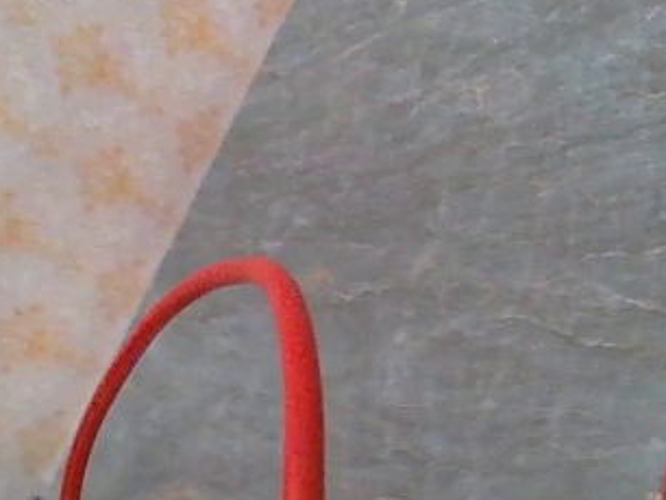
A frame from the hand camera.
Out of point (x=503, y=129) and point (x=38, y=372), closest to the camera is point (x=503, y=129).
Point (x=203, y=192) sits 636 millimetres from the camera.
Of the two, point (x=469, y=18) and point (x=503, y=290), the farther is point (x=469, y=18).
